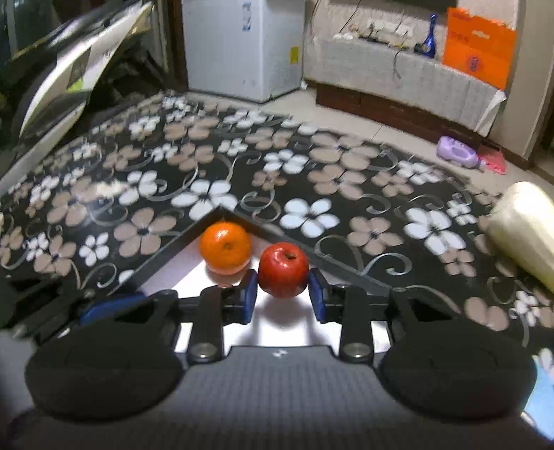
**What's the distance from my viewpoint to the spot at (303, 185)? (Unit: centimetres) Round it.**
31 centimeters

**Determine whether the tray near (171, 253) is located at a distance greater than 9 centimeters from the camera. True or false?**
true

**Let me know the depth of the red apple near (284, 273). (Unit: centimetres) Round it.**
13 centimeters

**Depth of the spot at (386, 1) from the viewer? (Unit: centimetres) Round it.**
120 centimeters

**Compare the spot at (430, 27) with the spot at (226, 54): which one is closer to the camera?**
the spot at (430, 27)

**How far apart are the tray near (171, 253) and the red apple near (284, 273) in real space, point to point? (Unit: centimetres) Round it.**
10 centimeters

